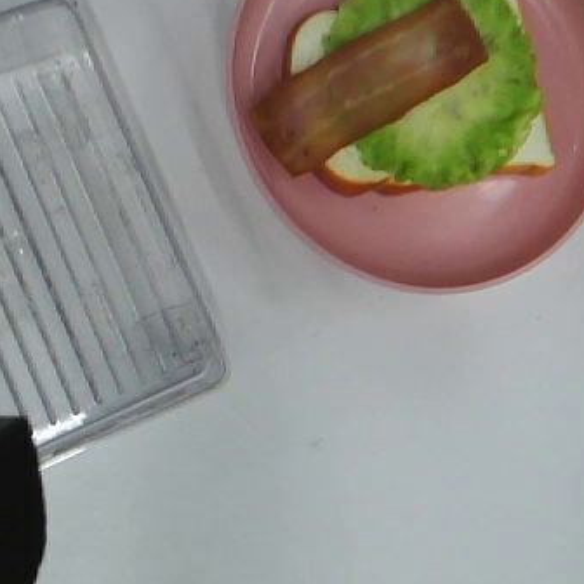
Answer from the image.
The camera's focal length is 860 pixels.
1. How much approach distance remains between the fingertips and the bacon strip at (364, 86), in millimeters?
322 millimeters
